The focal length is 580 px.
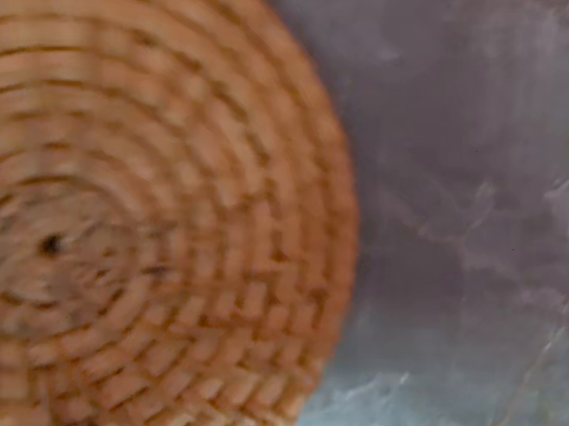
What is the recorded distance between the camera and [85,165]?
0.100 metres

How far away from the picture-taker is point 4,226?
99mm

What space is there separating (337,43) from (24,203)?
0.195ft

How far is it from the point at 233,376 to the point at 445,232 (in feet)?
0.163

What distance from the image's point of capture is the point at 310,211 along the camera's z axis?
0.110 metres

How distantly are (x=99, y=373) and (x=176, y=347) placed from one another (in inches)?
0.50

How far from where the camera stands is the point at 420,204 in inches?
4.71

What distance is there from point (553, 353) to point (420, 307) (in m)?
0.037

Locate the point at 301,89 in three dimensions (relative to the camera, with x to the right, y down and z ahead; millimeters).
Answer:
(4, -21, 104)

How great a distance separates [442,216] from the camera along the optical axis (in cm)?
12.1

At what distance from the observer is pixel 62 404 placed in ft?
0.351

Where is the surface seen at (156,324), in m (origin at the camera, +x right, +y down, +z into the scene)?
(-0.021, 0.017, 0.108)

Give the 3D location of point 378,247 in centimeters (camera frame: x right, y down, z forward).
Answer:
(2.0, 0.6, 11.9)

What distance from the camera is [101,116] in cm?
9.8

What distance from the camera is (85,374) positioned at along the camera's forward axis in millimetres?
107

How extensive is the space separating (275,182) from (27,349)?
0.047 m

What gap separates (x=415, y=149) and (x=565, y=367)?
0.062 metres

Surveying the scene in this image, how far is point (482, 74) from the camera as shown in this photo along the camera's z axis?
0.384 feet
